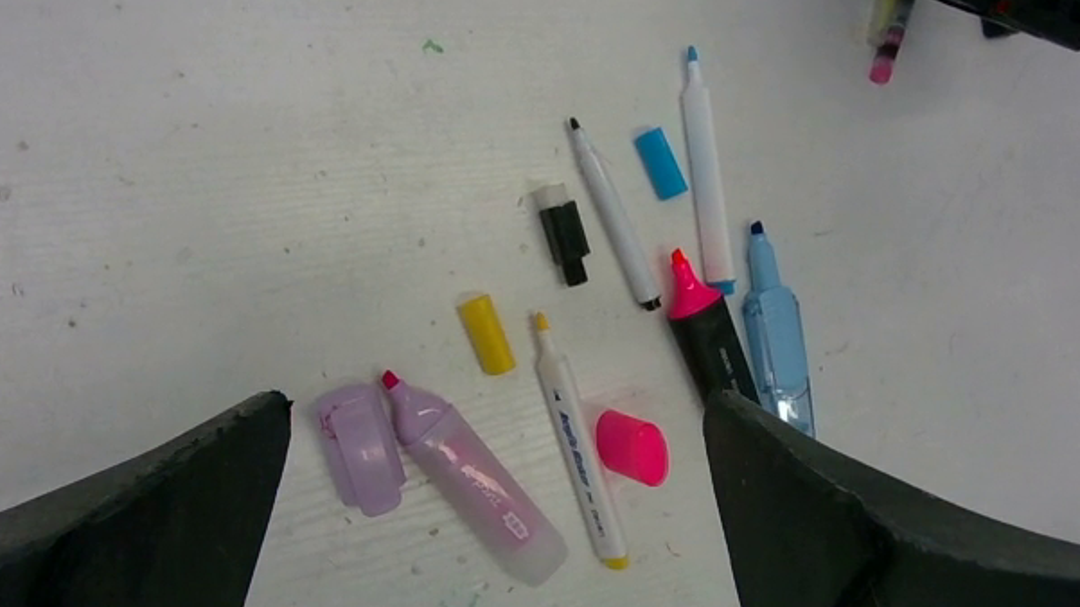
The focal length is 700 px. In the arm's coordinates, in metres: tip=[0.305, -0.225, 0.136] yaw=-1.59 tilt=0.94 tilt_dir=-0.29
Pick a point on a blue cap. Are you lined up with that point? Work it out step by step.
Blue cap: pixel (655, 151)
Spot straight below the gripper: (401, 370)
Offset right in the image ≈ 0.105 m
Offset up in the image ≈ 0.092 m
Image right, in the arm's axes = (cos(yaw), sin(yaw)) = (cos(-1.59), sin(-1.59)) = (-0.019, -1.000)
Image up, in the arm's axes = (-sin(yaw), cos(yaw)) = (1.000, -0.019)
Move = offset right · image right + offset up · image up = 0.105 · (-0.019, -1.000) + 0.092 · (1.000, -0.019) = (0.090, -0.107) m
Target = tip + move = (0.305, -0.225) + (0.090, -0.107) = (0.395, -0.332) m
Distance to move = √(0.090² + (-0.107)²) = 0.140 m
Lined up (within 0.02 m)? 0.140 ≥ 0.02, so no
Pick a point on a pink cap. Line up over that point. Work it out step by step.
Pink cap: pixel (631, 446)
Spot straight below the gripper: (401, 370)
Offset right in the image ≈ 0.086 m
Offset up in the image ≈ -0.029 m
Image right, in the arm's axes = (cos(yaw), sin(yaw)) = (cos(-1.59), sin(-1.59)) = (-0.019, -1.000)
Image up, in the arm's axes = (-sin(yaw), cos(yaw)) = (1.000, -0.019)
Move = offset right · image right + offset up · image up = 0.086 · (-0.019, -1.000) + (-0.029) · (1.000, -0.019) = (-0.031, -0.085) m
Target = tip + move = (0.305, -0.225) + (-0.031, -0.085) = (0.274, -0.310) m
Distance to move = √((-0.031)² + (-0.085)²) = 0.090 m
Lined up before moving (within 0.02 m)? 0.090 ≥ 0.02, so no
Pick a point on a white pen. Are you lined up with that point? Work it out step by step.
White pen: pixel (638, 275)
Spot straight below the gripper: (401, 370)
Offset right in the image ≈ 0.098 m
Offset up in the image ≈ 0.039 m
Image right, in the arm's axes = (cos(yaw), sin(yaw)) = (cos(-1.59), sin(-1.59)) = (-0.019, -1.000)
Image up, in the arm's axes = (-sin(yaw), cos(yaw)) = (1.000, -0.019)
Move = offset right · image right + offset up · image up = 0.098 · (-0.019, -1.000) + 0.039 · (1.000, -0.019) = (0.037, -0.099) m
Target = tip + move = (0.305, -0.225) + (0.037, -0.099) = (0.342, -0.324) m
Distance to move = √(0.037² + (-0.099)²) = 0.106 m
Lined up (within 0.02 m)? 0.106 ≥ 0.02, so no
